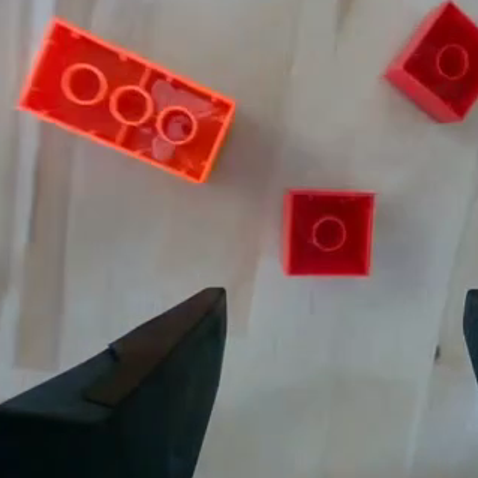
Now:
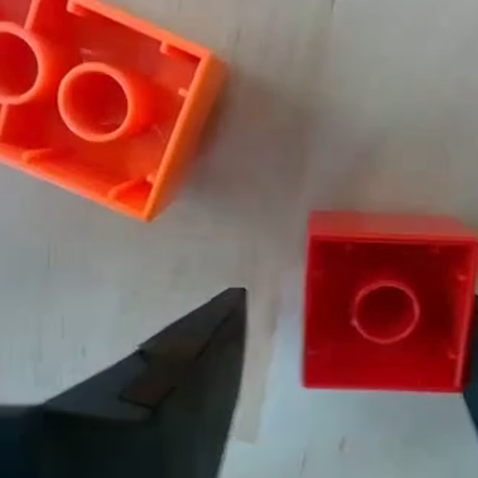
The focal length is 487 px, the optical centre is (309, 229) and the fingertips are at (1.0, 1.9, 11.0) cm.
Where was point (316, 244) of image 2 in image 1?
[293, 197]
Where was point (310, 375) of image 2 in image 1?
[292, 268]
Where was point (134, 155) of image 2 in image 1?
[189, 154]
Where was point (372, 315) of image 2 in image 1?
[322, 236]
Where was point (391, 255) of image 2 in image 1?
[330, 203]
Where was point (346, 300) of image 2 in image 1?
[309, 228]
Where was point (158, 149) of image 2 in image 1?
[206, 148]
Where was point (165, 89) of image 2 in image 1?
[211, 119]
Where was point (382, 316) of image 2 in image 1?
[327, 237]
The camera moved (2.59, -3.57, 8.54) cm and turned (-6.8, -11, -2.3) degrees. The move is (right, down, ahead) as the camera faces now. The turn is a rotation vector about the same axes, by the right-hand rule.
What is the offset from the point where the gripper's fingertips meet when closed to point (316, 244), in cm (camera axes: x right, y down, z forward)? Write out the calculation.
Match in image 1: (293, 197)
Lens distortion: small
Without the rotation = (293, 197) rotated by (6.8, 11, 2.3) degrees = (390, 139)
Disparity in y = 139 - 244 = -105 px
Pixels from centre = 139 - 229 = -90 px
Depth = (focal length · move down - pixels from centre · move ahead) / disparity = (487 · (-3.57) - (-90) · 8.54) / (-105) = (-1738.59 - (-768.6)) / (-105) = -969.99 / (-105) = 9.2 cm
Right of the camera = (x - centre x) · depth / focal length = (316 - 309) · 9.2 / 487 = 0.1 cm
Down from the camera = (y - centre y) · depth / focal length = (244 - 229) · 9.2 / 487 = 0.3 cm
From the fingertips = (right, down, depth) - fingertips = (0.1, 0.3, 9.2) - (1.0, 1.9, 11.0) = (-0.9, -1.6, -1.8) cm
Between the fingers? no
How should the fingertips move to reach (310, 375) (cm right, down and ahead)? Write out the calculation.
Match in image 1: (292, 268)
Lens distortion: small
Without the rotation = (292, 268) rotated by (6.8, 11, 2.3) degrees = (386, 211)
Disparity in y = 211 - 375 = -164 px
Pixels from centre = 211 - 229 = -18 px
Depth = (focal length · move down - pixels from centre · move ahead) / disparity = (487 · (-3.57) - (-18) · 8.54) / (-164) = (-1738.59 - (-153.72)) / (-164) = -1584.87 / (-164) = 9.7 cm
Right of the camera = (x - centre x) · depth / focal length = (310 - 309) · 9.7 / 487 = 0.0 cm
Down from the camera = (y - centre y) · depth / focal length = (375 - 229) · 9.7 / 487 = 2.9 cm
From the fingertips = (right, down, depth) - fingertips = (0.0, 2.9, 9.7) - (1.0, 1.9, 11.0) = (-1.0, 1.0, -1.3) cm
Between the fingers? yes
